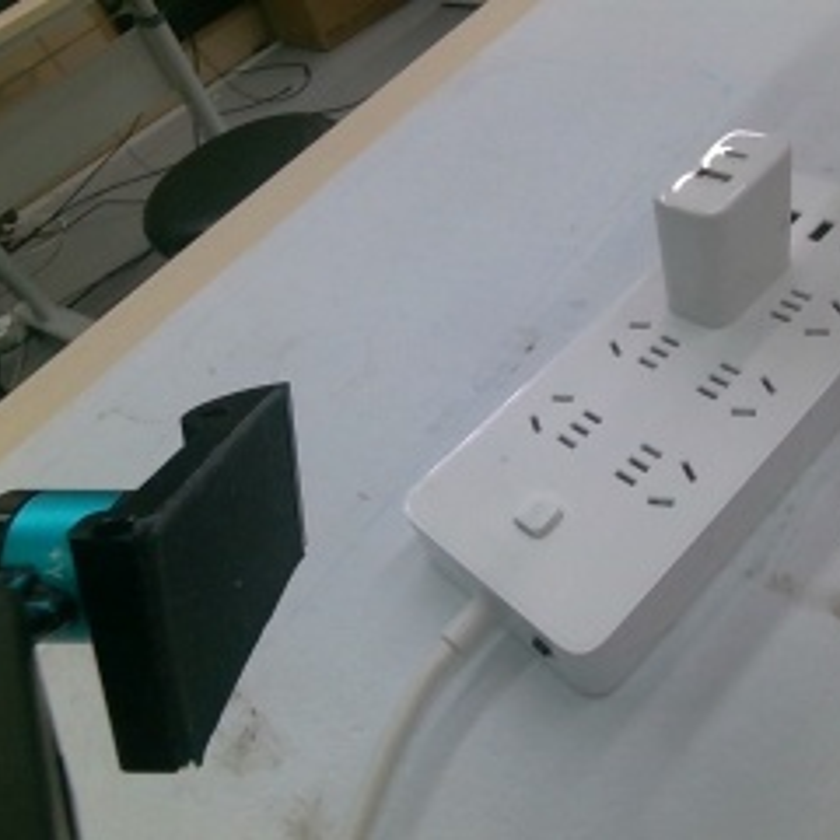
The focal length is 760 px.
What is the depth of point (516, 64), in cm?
51.4
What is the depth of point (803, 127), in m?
0.385
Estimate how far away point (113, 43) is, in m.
1.639
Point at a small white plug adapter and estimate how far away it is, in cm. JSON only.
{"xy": [726, 204], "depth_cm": 23.5}
